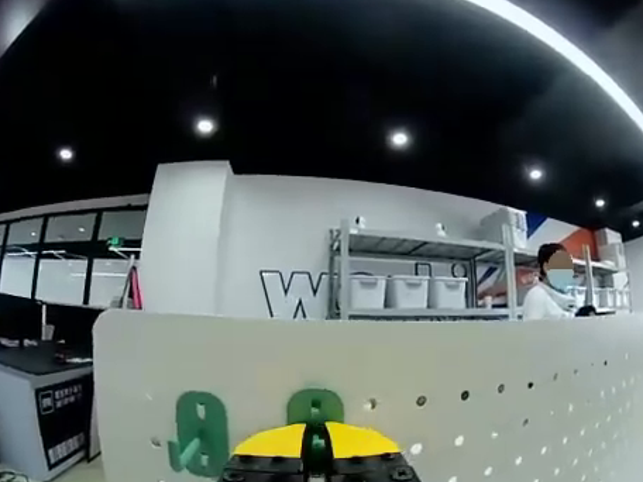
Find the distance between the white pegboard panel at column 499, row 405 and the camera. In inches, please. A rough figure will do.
Roughly 5 inches.
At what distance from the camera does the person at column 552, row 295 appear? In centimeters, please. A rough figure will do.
Roughly 121 centimeters.
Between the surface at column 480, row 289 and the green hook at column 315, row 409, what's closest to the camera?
The green hook at column 315, row 409.
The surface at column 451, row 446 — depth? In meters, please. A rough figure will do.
Roughly 0.12 meters.
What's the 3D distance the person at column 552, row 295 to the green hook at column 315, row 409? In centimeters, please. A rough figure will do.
Roughly 165 centimeters.
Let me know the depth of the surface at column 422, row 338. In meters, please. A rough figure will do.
Roughly 0.13 meters.
